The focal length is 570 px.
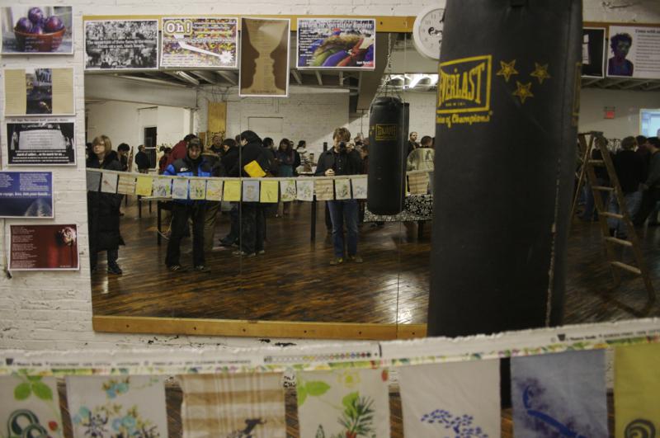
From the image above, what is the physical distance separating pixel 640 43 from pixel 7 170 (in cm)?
382

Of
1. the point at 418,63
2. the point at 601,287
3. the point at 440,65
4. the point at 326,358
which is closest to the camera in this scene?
the point at 326,358

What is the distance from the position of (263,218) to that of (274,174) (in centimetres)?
29

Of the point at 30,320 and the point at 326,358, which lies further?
the point at 30,320

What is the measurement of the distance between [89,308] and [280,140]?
159 centimetres

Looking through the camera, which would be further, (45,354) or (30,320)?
(30,320)

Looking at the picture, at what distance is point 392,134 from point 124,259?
190 centimetres

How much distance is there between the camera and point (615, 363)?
1436mm

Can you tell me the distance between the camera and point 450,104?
1747mm

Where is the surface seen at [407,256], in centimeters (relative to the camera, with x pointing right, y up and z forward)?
(50, -24, 361)

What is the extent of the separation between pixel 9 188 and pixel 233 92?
148 centimetres

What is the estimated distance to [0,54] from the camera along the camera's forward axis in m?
3.35

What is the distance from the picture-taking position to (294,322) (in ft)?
11.3

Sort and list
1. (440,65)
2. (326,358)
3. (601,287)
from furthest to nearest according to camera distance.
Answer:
(601,287), (440,65), (326,358)

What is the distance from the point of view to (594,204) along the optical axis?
174 inches

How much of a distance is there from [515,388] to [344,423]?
1.43 ft

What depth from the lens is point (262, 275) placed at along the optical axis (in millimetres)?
3656

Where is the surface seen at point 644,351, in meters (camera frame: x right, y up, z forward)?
(0.79, -0.34, 1.43)

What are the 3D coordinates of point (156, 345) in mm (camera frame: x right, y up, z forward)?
(-1065, -774, 3475)

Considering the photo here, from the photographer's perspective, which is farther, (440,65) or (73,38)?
(73,38)

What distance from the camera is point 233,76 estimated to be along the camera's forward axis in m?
3.41

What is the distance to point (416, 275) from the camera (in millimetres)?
3627

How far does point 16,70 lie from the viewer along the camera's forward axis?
132 inches
